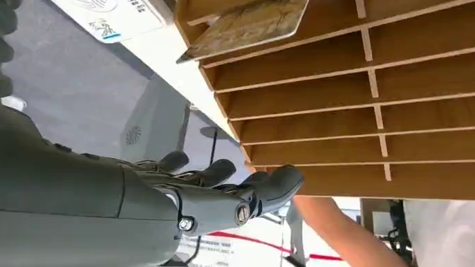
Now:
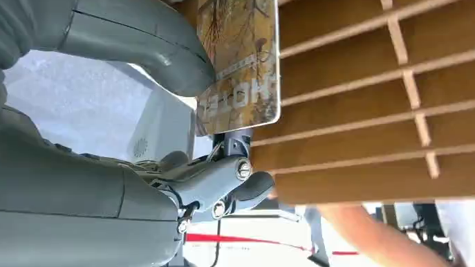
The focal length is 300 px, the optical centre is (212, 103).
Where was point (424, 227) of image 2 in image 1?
[398, 237]
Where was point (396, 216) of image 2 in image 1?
[373, 223]
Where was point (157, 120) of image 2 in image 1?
[152, 110]
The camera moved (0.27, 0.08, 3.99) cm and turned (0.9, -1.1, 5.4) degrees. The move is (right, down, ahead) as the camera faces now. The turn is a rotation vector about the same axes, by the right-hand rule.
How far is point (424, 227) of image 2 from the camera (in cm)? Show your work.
Same point in image 1: (398, 237)
Lens distortion: small
With the camera's turn undone = (398, 237) rotated by (-0.9, 1.1, -5.4) degrees = (420, 226)
Disparity in x = 420 - 424 = -4 px, too small to triangulate
Estimated depth ~ 168.1 cm
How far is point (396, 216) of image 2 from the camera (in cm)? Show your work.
Same point in image 1: (373, 223)
Lens distortion: small
With the camera's turn undone = (373, 223) rotated by (-0.9, 1.1, -5.4) degrees = (393, 214)
Disparity in x = 393 - 396 = -3 px, too small to triangulate
Estimated depth ~ 195.0 cm
